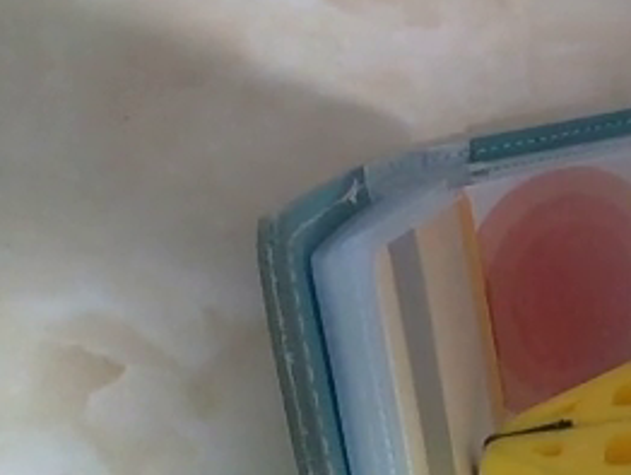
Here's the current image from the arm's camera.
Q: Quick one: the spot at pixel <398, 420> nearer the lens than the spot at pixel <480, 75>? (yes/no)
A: yes
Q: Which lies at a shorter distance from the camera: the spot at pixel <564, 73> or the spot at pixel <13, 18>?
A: the spot at pixel <13, 18>
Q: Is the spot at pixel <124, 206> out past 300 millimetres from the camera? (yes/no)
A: no
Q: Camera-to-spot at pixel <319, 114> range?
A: 180 millimetres
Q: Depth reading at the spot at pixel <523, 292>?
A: 191 millimetres
